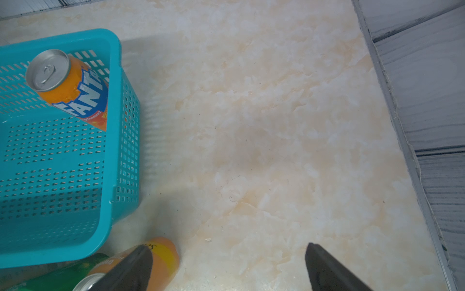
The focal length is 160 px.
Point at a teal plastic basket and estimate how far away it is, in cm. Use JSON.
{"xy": [70, 167], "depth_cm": 29.0}
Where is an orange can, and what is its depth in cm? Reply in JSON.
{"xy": [68, 85], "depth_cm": 19.2}
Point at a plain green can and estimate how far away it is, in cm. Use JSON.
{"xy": [60, 280], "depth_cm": 18.2}
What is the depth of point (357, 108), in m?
0.270
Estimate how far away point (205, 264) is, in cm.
24.1
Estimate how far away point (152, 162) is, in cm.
28.0
